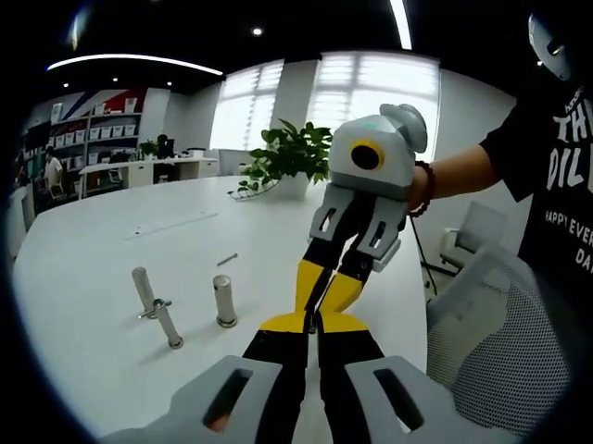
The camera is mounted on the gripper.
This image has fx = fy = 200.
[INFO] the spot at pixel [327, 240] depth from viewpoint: 15.8 centimeters.
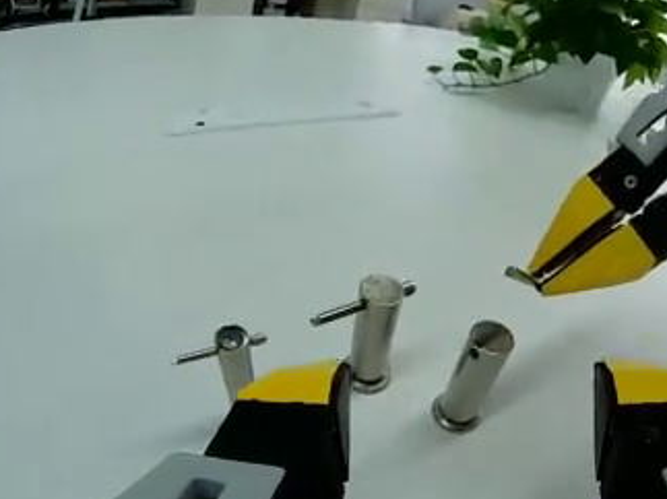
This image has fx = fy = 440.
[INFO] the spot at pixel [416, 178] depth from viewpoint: 41.3 centimeters.
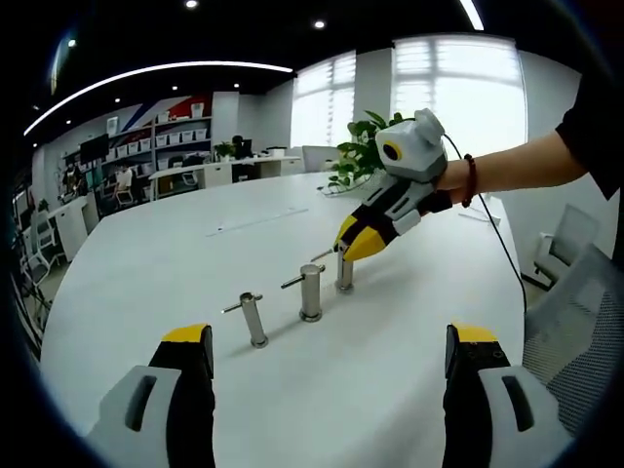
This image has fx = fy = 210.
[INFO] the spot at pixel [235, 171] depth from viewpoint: 365.7 centimeters.
